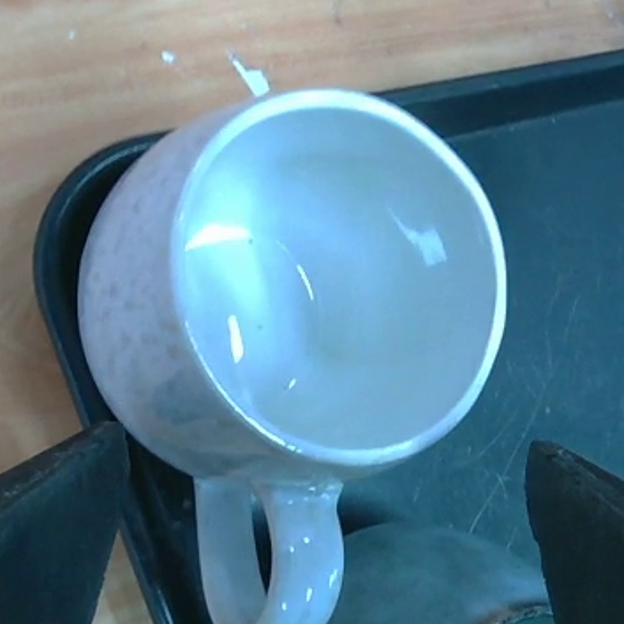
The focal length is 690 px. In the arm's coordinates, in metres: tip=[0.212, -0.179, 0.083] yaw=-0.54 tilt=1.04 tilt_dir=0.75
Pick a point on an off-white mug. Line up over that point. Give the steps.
Off-white mug: pixel (316, 295)
Going straight down, the gripper lands at: (322, 447)
Offset right in the image ≈ 0.022 m
Offset up in the image ≈ 0.045 m
Image right, in the arm's axes = (cos(yaw), sin(yaw)) = (cos(-0.54), sin(-0.54)) = (0.858, -0.514)
Image up, in the arm's axes = (-sin(yaw), cos(yaw)) = (0.514, 0.858)
Move = offset right × image right + offset up × image up = 0.022 × (0.858, -0.514) + 0.045 × (0.514, 0.858) = (0.042, 0.027) m
Goal = tip + move = (0.212, -0.179) + (0.042, 0.027) = (0.254, -0.152) m
Distance to move = √(0.042² + 0.027²) = 0.050 m
Already lined up (within 0.02 m)? 0.050 ≥ 0.02, so no
